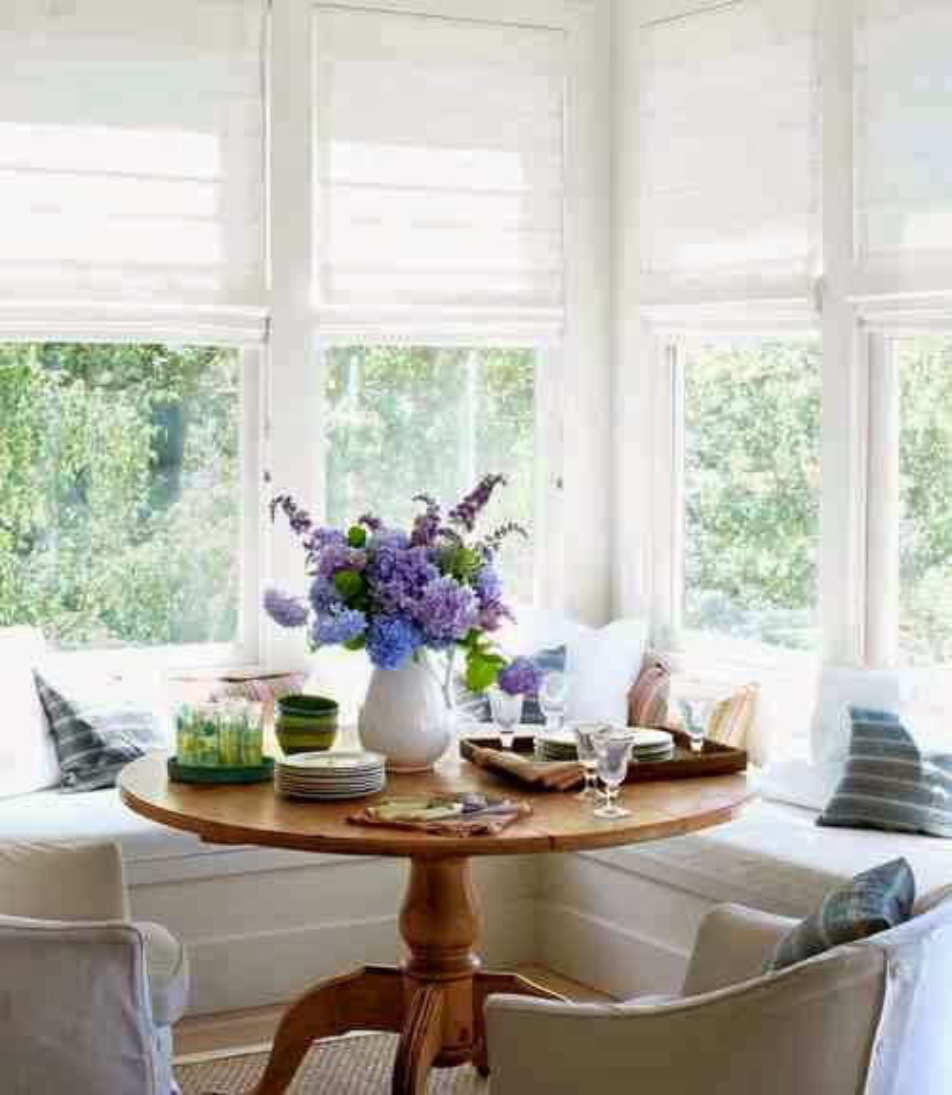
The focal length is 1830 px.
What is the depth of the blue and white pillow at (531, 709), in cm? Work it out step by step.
Edge pixels: (457, 703), (565, 662)
Actual size ~ 31.9 cm
Apparent size = sqrt((565 - 457)**2 + (703 - 662)**2) = 116 px
Depth = focal length * actual size / apparent size = 1830 * 31.9 / 116 = 503.2 cm
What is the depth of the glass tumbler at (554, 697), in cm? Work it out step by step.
Edge pixels: (553, 671), (553, 730)
Actual size ~ 12.0 cm
Apparent size = 730 - 671 = 59 px
Depth = focal length * actual size / apparent size = 1830 * 12.0 / 59 = 372.2 cm
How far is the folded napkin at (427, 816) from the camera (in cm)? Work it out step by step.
Edge pixels: (346, 818), (527, 817)
Actual size ~ 31.3 cm
Apparent size = sqrt((527 - 346)**2 + (818 - 817)**2) = 181 px
Depth = focal length * actual size / apparent size = 1830 * 31.3 / 181 = 316.5 cm
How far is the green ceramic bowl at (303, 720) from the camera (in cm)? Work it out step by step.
Edge pixels: (275, 724), (338, 724)
Actual size ~ 12.7 cm
Apparent size = 338 - 275 = 63 px
Depth = focal length * actual size / apparent size = 1830 * 12.7 / 63 = 368.9 cm
